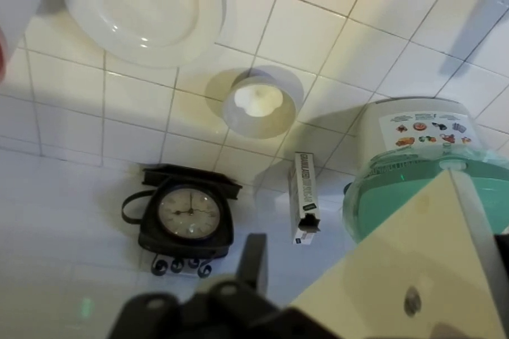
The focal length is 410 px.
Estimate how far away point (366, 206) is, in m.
0.642
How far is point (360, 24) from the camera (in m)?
0.628
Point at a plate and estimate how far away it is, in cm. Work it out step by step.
Pixel: (177, 53)
Opposite edges: (86, 33), (219, 33)
Apparent size = 219 - 86 = 133 px
Real size ≈ 19.0 cm
Depth = focal length × real size / apparent size = 410 × 19.0 / 133 = 58.6 cm
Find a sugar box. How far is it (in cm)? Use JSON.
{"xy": [303, 196], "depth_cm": 79.5}
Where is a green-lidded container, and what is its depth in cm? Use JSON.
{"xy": [390, 196], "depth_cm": 62.3}
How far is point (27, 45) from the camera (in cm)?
63.4
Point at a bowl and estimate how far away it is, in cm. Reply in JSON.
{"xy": [278, 123], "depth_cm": 73.7}
